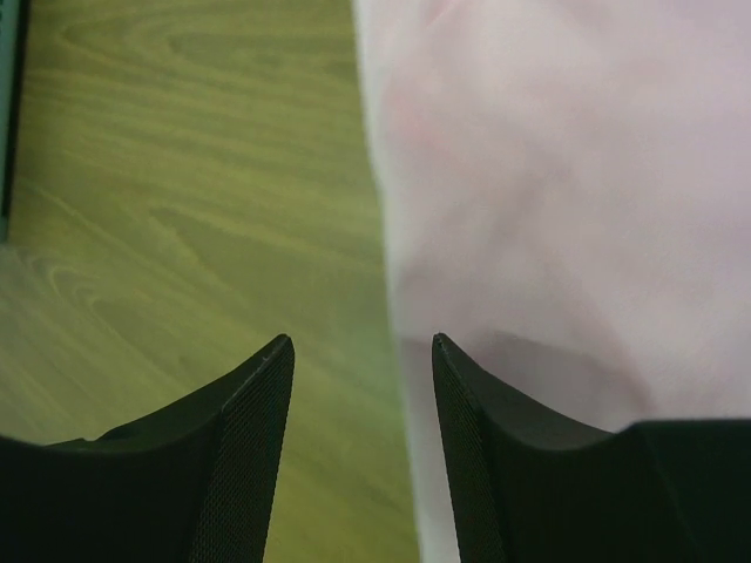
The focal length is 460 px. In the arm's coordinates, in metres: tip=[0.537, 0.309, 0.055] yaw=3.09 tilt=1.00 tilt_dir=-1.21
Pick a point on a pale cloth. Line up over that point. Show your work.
Pale cloth: at (561, 141)
Spot straight below the gripper: (408, 335)
Offset right in the image ≈ 0.058 m
Offset up in the image ≈ 0.064 m
Image right, in the arm's axes = (cos(yaw), sin(yaw)) = (cos(3.09), sin(3.09)) = (-0.999, 0.052)
Image up, in the arm's axes = (-sin(yaw), cos(yaw)) = (-0.052, -0.999)
Move = offset right × image right + offset up × image up = 0.058 × (-0.999, 0.052) + 0.064 × (-0.052, -0.999) = (-0.061, -0.061) m
Target = tip + move = (0.537, 0.309) + (-0.061, -0.061) = (0.476, 0.248) m
Distance to move = √((-0.061)² + (-0.061)²) = 0.086 m
Already lined up (within 0.02 m)? 0.086 ≥ 0.02, so no
